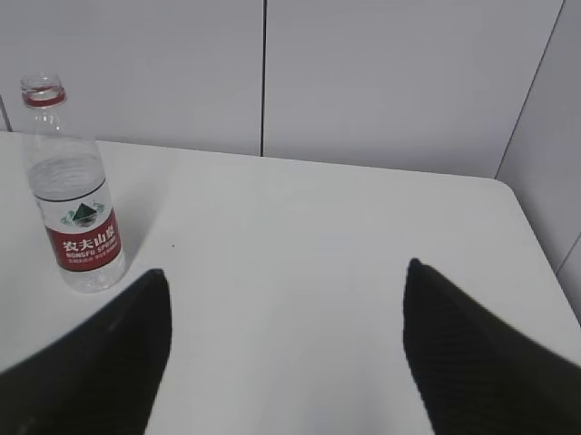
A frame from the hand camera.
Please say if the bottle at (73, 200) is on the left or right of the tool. left
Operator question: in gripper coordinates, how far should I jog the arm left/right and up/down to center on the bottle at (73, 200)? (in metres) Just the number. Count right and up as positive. [-0.188, -0.093]
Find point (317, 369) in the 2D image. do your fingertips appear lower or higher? higher
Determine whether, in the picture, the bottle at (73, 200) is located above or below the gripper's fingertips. above
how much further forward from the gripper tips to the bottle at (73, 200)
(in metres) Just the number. 0.273
